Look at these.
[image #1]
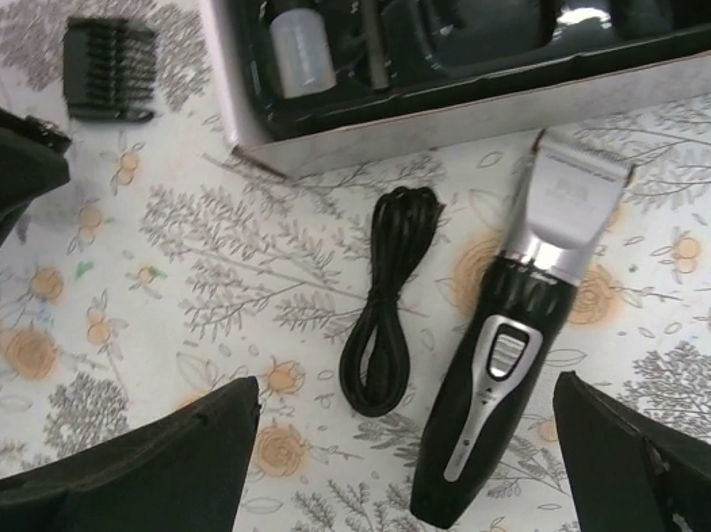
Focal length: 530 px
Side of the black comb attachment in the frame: left.
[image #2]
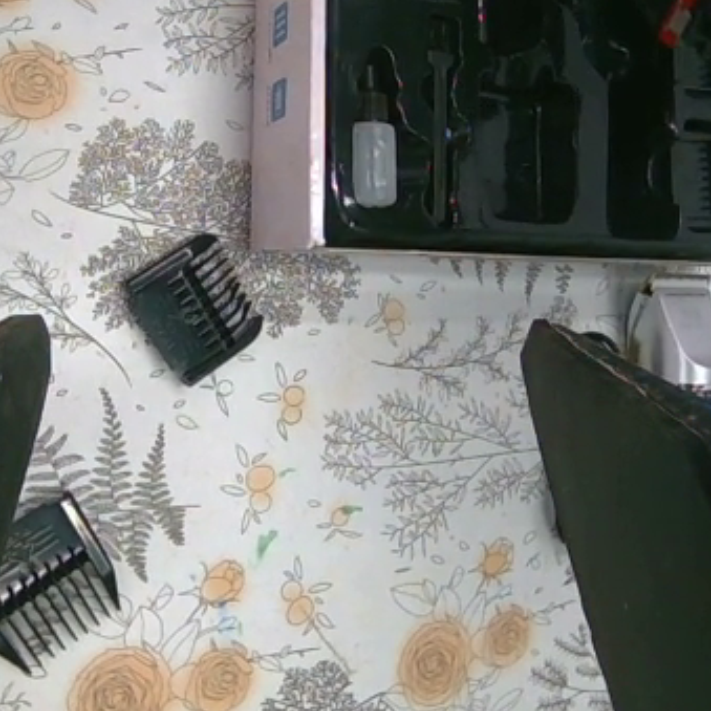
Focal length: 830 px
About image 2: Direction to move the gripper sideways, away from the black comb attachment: right.
